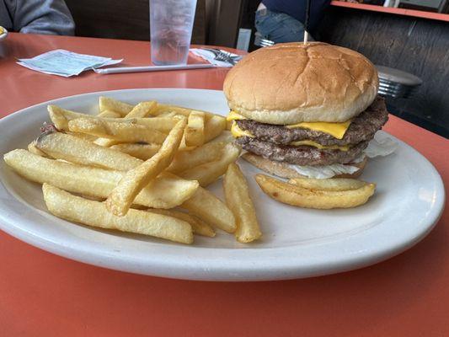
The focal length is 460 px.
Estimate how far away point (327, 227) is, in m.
0.293
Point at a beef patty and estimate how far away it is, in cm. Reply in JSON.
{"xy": [351, 135], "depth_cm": 34.0}
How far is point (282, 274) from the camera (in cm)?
22.7
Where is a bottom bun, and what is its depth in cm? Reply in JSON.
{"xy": [291, 172], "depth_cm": 35.3}
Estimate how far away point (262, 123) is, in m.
0.358
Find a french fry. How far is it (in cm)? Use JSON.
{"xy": [98, 179], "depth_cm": 25.9}
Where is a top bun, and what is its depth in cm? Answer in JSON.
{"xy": [301, 84], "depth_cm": 33.3}
